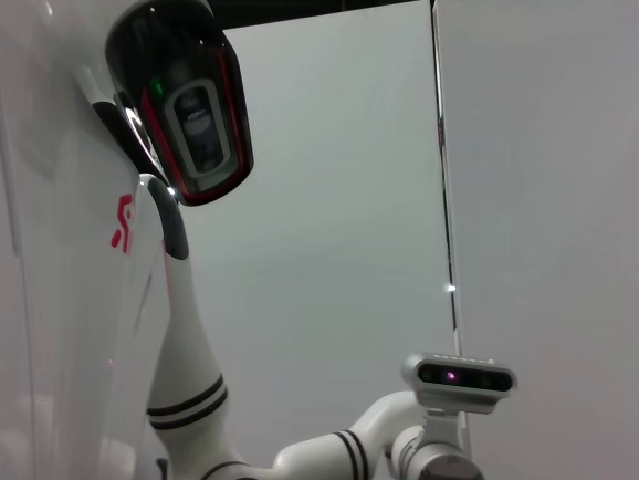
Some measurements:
Prompt: Estimate the distance between the camera and the spot at (458, 54). Measure in m.
Response: 0.998 m

Prompt: Judge whether the spot at (534, 166) lies more than 0.7 m away from the camera. Return a boolean.
Response: True

Prompt: Which would the camera see as farther away: the spot at (534, 320) or the spot at (423, 11)?
Response: The spot at (423, 11)

Prompt: Can you tell how far the spot at (534, 191) is from the camera? Measure in m.
Response: 0.931 m

